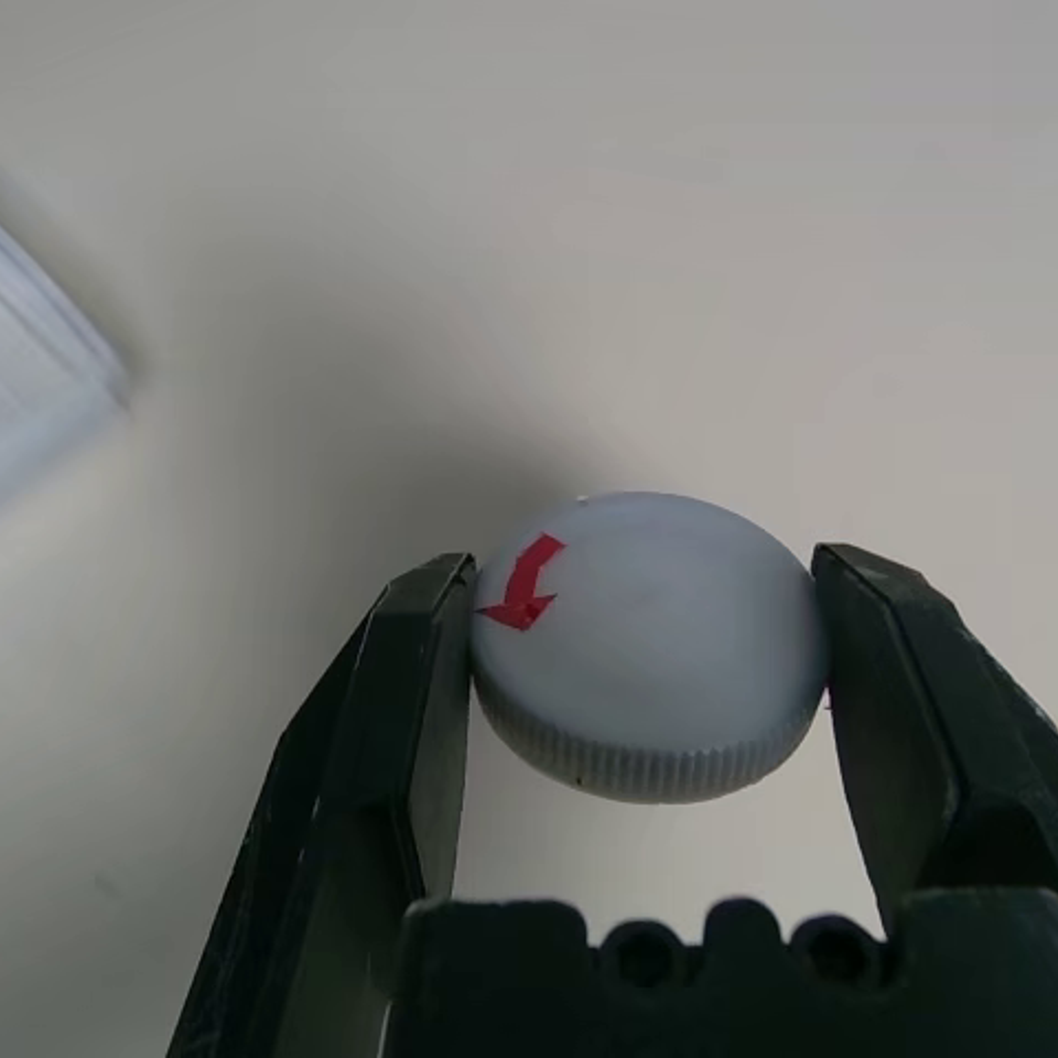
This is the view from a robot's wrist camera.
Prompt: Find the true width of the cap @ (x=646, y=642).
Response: 4.7 cm.

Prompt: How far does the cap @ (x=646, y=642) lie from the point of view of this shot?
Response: 11.3 cm.

